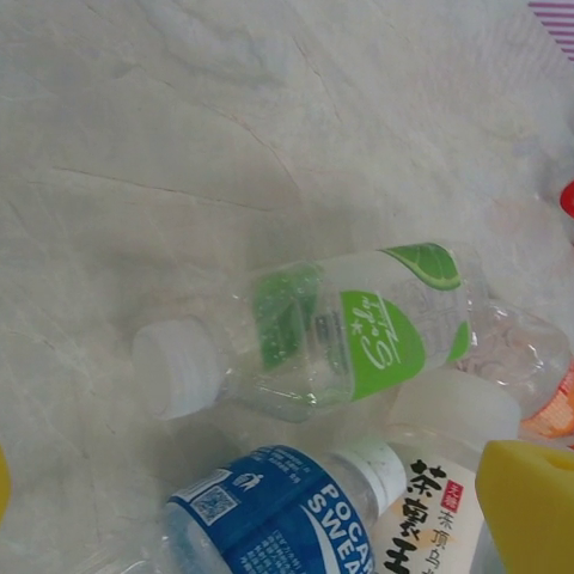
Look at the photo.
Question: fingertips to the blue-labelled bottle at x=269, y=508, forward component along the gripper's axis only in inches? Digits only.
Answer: 1.4

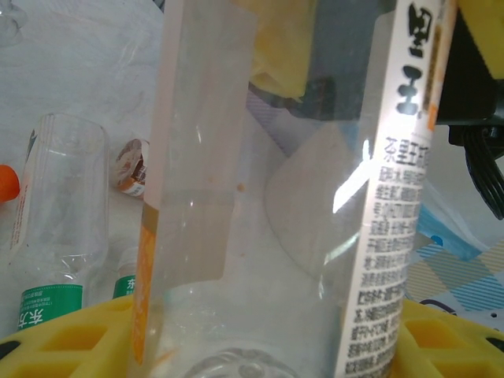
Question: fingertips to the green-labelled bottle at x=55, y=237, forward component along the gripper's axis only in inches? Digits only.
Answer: 4.4

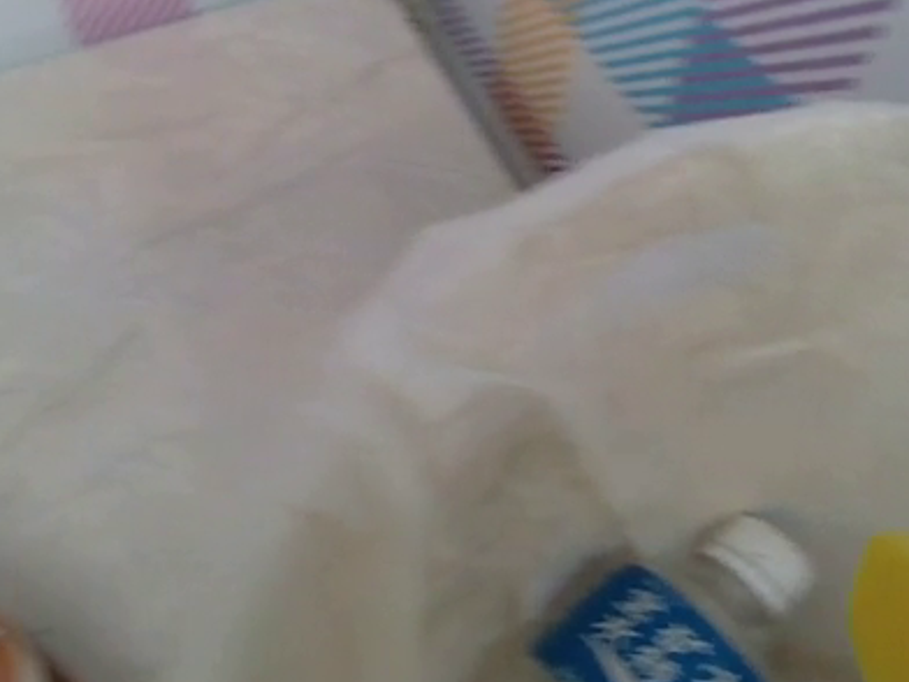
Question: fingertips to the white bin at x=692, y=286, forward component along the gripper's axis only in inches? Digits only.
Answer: 4.4

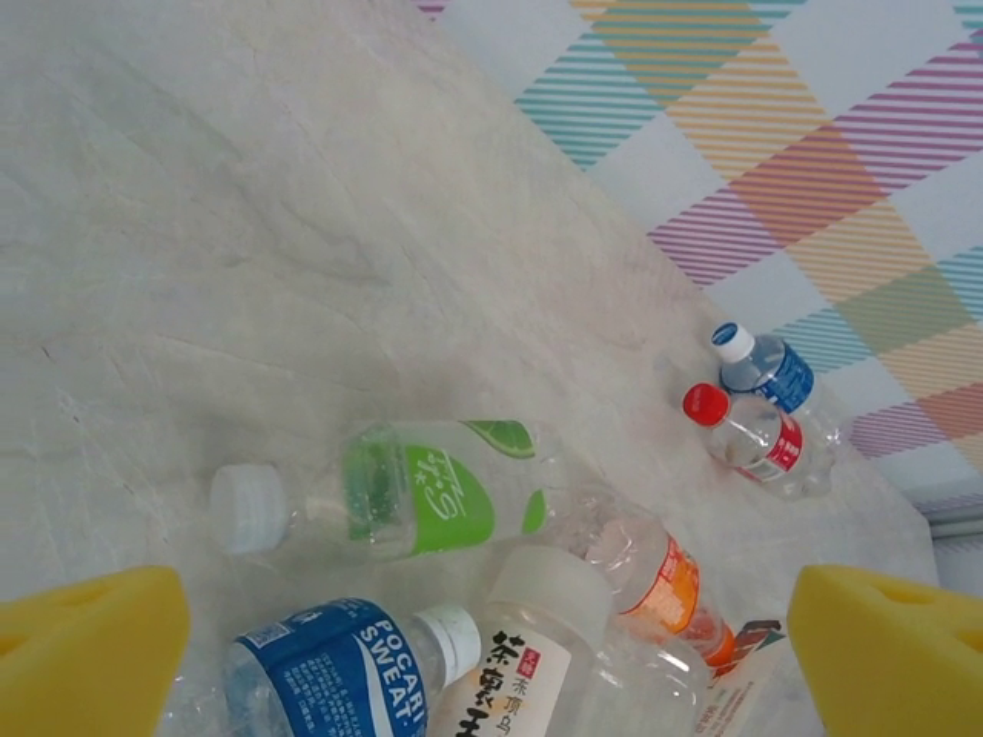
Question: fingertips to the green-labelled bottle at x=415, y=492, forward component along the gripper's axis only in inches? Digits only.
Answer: 4.9

